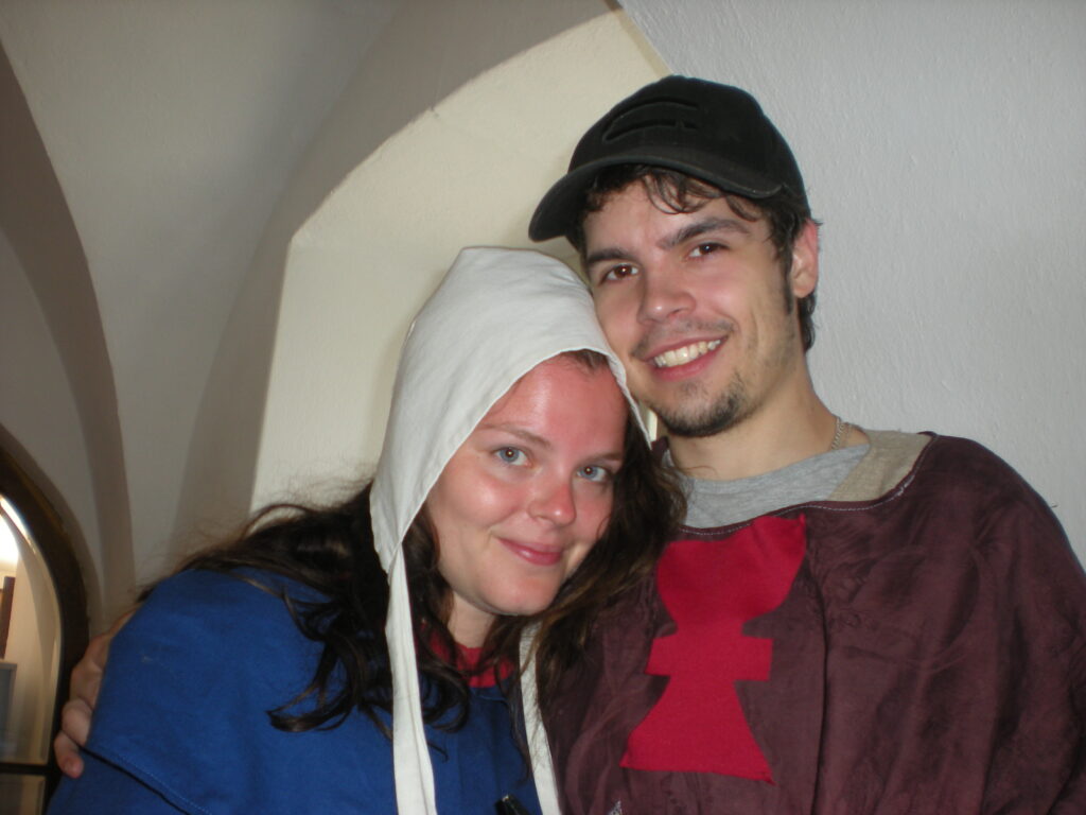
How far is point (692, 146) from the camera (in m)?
0.81
